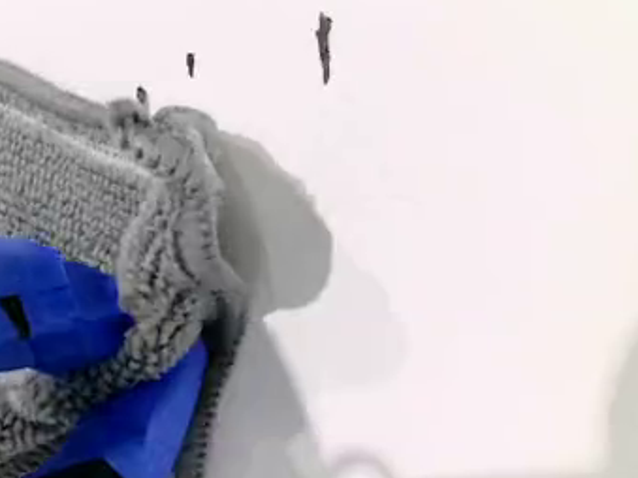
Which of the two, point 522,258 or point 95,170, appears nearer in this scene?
point 522,258

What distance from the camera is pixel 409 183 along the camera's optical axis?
0.391 feet

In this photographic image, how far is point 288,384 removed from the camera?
0.429 feet

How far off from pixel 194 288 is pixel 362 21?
47 mm

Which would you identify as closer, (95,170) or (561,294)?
(561,294)

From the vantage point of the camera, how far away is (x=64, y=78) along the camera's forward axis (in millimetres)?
140

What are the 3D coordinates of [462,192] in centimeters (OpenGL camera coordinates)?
(1.9, 0.6, -11.7)

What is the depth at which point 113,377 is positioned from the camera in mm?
132

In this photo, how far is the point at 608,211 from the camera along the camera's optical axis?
0.110 meters

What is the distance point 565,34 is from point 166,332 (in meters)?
0.071

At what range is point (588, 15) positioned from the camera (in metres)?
0.108

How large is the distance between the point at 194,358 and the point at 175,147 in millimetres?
33

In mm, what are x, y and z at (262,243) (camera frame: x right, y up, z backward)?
(-9, -1, -130)

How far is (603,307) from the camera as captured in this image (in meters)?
0.112

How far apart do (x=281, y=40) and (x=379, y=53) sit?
15 mm

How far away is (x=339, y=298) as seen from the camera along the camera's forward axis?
4.95 inches

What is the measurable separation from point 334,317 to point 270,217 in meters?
0.018

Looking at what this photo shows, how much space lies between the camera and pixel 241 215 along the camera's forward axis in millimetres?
131

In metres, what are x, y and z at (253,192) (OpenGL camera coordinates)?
(-0.010, 0.007, -0.130)
